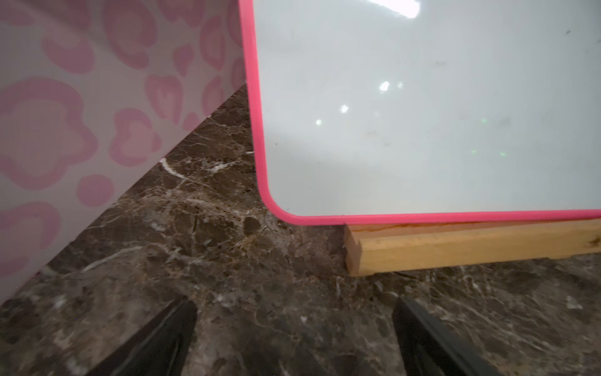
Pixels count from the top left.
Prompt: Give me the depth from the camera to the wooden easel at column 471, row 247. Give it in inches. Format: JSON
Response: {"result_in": 4.4}

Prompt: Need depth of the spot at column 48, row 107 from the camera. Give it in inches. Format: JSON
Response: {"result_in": 6.9}

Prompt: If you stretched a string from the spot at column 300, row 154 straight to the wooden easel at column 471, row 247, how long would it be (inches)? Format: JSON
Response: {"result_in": 4.0}

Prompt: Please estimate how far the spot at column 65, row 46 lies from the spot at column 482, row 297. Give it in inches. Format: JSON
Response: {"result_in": 14.7}

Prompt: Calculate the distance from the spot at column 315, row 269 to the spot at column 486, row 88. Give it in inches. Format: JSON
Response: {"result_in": 5.5}

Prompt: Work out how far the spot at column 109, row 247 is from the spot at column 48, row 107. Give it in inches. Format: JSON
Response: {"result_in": 4.8}

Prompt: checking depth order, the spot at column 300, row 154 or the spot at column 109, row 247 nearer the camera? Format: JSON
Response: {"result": "spot at column 300, row 154"}

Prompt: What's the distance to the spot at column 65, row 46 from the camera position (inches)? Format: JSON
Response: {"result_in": 7.0}

